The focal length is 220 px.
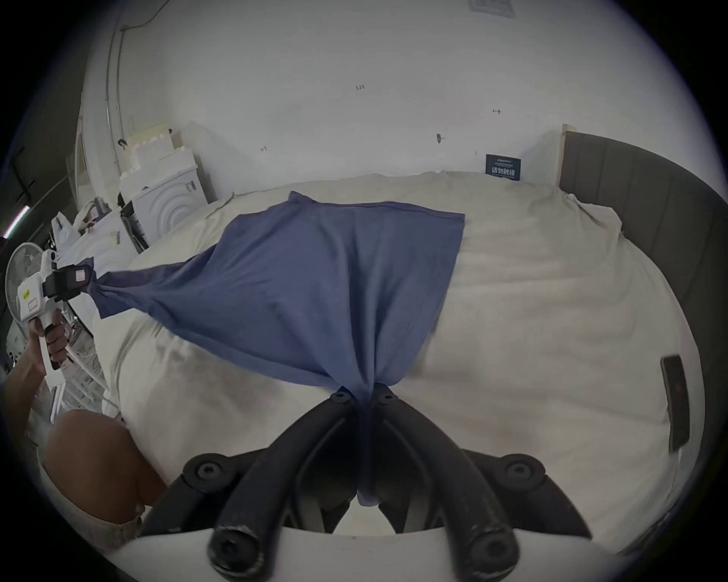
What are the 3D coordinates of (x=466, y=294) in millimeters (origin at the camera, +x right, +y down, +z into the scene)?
(136, 5, 264)

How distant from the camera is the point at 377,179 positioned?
82.6 cm

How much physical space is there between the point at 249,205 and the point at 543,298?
1023mm

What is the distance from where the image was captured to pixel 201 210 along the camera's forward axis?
1035 mm

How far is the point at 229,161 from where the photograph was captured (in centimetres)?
112.4

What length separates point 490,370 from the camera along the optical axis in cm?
18.3

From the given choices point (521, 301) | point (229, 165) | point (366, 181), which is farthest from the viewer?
point (229, 165)

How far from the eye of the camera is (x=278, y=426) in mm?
160

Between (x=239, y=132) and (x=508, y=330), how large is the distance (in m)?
1.61

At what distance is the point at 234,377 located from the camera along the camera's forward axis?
0.20 m

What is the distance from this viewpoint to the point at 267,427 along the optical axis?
161 mm

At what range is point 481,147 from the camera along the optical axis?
0.74m

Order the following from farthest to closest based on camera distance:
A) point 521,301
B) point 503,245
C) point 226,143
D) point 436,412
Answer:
point 226,143 > point 503,245 > point 521,301 > point 436,412

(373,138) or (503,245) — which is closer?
(503,245)

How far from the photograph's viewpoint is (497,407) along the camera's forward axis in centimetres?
15.4

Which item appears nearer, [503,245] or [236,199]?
[503,245]

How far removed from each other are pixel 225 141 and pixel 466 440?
5.783 feet

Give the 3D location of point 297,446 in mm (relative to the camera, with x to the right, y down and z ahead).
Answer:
(-22, 51, 57)

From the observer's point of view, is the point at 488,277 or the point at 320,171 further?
the point at 320,171

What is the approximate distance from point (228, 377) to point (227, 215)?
825mm

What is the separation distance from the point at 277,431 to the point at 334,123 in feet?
3.90

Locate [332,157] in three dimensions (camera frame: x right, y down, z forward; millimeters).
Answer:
(-163, -697, 982)

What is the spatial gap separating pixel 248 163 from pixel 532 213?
151.2cm
